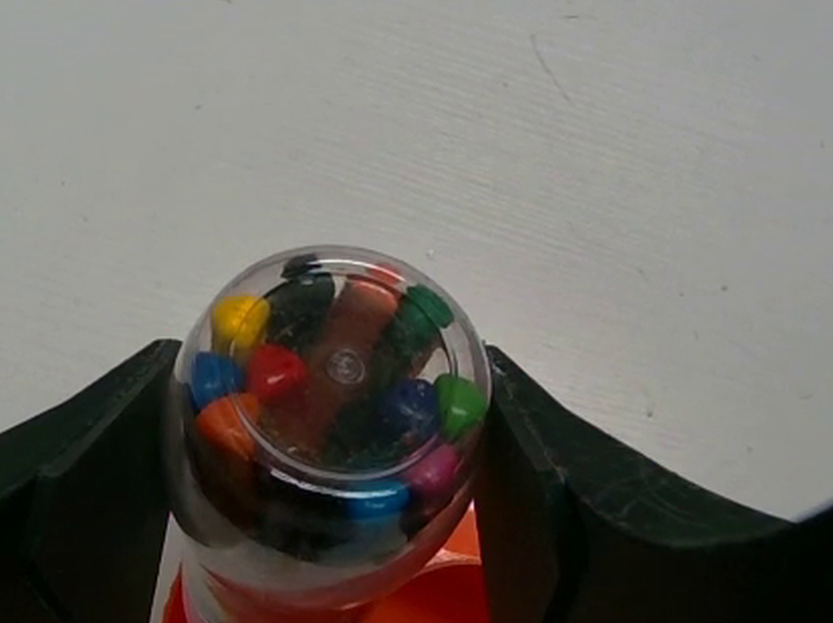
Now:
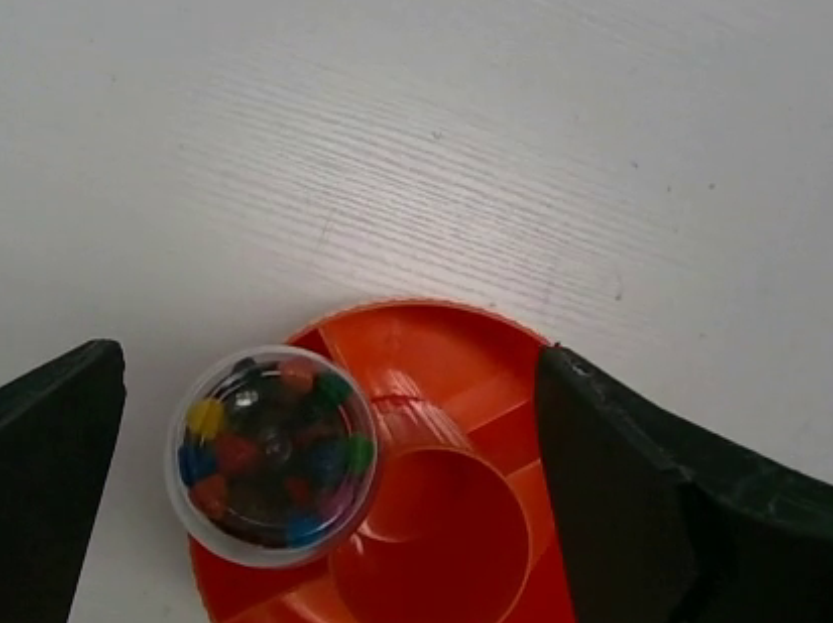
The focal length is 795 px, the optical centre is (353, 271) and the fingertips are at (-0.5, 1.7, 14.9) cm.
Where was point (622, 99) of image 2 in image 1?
[615, 209]
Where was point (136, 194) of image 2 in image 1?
[108, 337]
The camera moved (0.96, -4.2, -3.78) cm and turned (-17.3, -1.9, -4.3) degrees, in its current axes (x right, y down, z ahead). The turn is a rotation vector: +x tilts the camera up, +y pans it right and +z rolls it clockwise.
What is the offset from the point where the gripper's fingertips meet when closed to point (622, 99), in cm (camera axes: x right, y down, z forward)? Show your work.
Same point in image 1: (615, 209)
Lens distortion: small
Corrected for the turn = (615, 209) rotated by (17.3, 1.9, 4.3) degrees = (678, -25)
Shift in y = -25 - 99 = -124 px
Pixels from centre = -25 - 271 = -296 px
Depth = (focal length · move down - pixels from centre · move ahead) / shift = (795 · (-4.2) - (-296) · (-3.78)) / (-124) = (-3339 - 1118.88) / (-124) = -4457.88 / (-124) = 36.0 cm
Right of the camera = (x - centre x) · depth / focal length = (622 - 353) · 36.0 / 795 = 12.2 cm
Down from the camera = (y - centre y) · depth / focal length = (99 - 271) · 36.0 / 795 = -7.8 cm
Offset = (right, down, depth) - fingertips = (12.2, -7.8, 36.0) - (-0.5, 1.7, 14.9) = (12.7, -9.5, 21.1) cm
Is that point where the fingertips would close? no
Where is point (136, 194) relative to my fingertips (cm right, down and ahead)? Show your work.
Same point in image 1: (108, 337)
Lens distortion: small
Corrected for the turn = (108, 337) rotated by (17.3, 1.9, 4.3) degrees = (136, 77)
Shift in y = 77 - 194 = -117 px
Pixels from centre = 77 - 271 = -194 px
Depth = (focal length · move down - pixels from centre · move ahead) / shift = (795 · (-4.2) - (-194) · (-3.78)) / (-117) = (-3339 - 733.32) / (-117) = -4072.32 / (-117) = 34.8 cm
Right of the camera = (x - centre x) · depth / focal length = (136 - 353) · 34.8 / 795 = -9.5 cm
Down from the camera = (y - centre y) · depth / focal length = (194 - 271) · 34.8 / 795 = -3.4 cm
Offset = (right, down, depth) - fingertips = (-9.5, -3.4, 34.8) - (-0.5, 1.7, 14.9) = (-9.0, -5.1, 19.9) cm
Is that point where the fingertips would close? no
